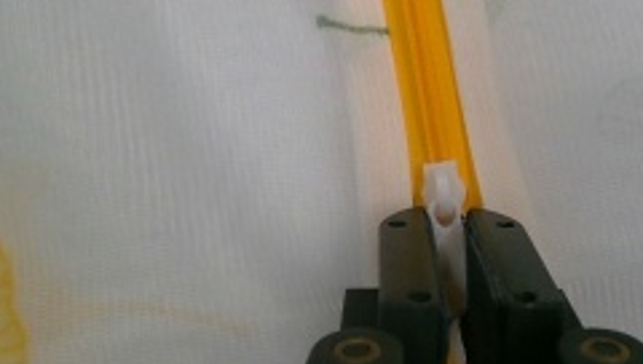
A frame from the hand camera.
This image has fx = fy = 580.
The real-world distance between the point at (411,129) and the zipper at pixel (413,17) is approximately twenty-five millimetres.
The camera's distance to the point at (392,228) comes out to ninety-one millimetres.
Comparing the point at (352,341) and the point at (154,274), the smaller distance from the camera belongs to the point at (352,341).
Looking through the camera, the zipper at pixel (413,17) is about one hundred eighteen millimetres away.
The camera's distance to the point at (304,119) comes out to one hundred twenty-one millimetres.
The depth of the point at (411,129) is one hundred ten millimetres.
Out of the point at (4,137) and the point at (539,346), the one further from the camera is the point at (4,137).
